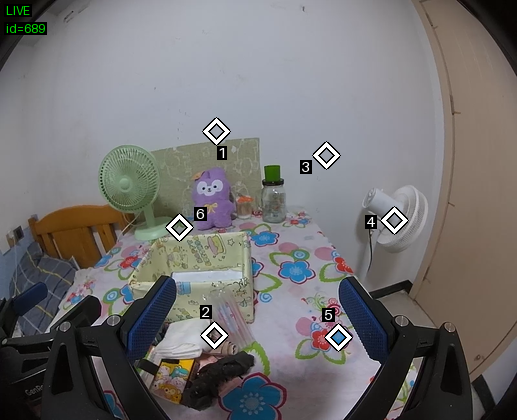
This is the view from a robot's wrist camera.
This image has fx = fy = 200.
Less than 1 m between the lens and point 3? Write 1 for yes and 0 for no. 1
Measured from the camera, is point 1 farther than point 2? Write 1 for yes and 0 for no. 1
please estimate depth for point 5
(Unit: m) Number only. 0.252
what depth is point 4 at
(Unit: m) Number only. 0.639
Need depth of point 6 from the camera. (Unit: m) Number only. 0.688
